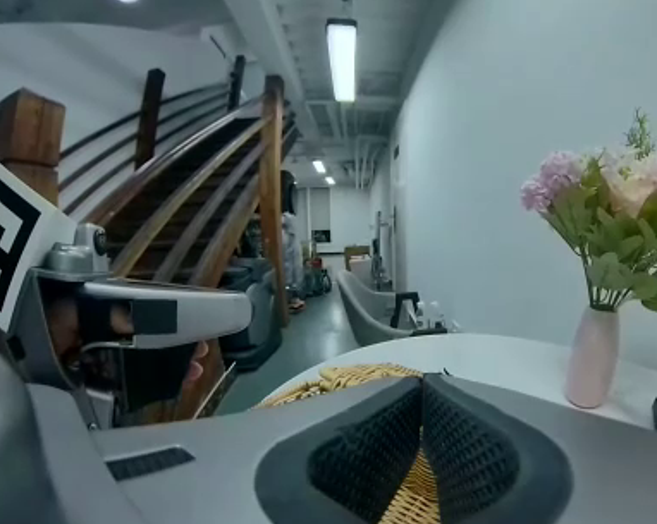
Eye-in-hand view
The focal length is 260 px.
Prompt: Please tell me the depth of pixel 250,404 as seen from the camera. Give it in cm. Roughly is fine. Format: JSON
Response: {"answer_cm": 154}

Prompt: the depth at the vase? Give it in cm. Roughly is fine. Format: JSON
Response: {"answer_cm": 18}

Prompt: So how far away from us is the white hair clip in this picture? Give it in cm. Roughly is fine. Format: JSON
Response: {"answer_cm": null}

